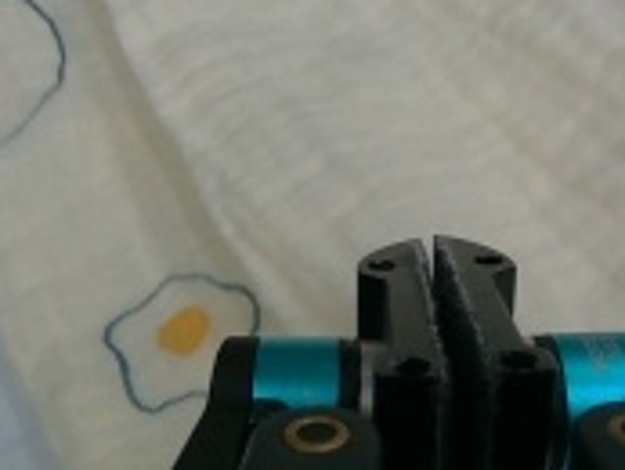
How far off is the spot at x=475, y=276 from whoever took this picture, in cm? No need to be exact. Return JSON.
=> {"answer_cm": 9}
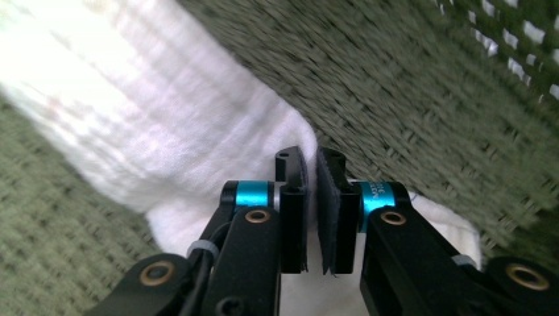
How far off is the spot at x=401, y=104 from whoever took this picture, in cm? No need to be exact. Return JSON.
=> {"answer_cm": 12}
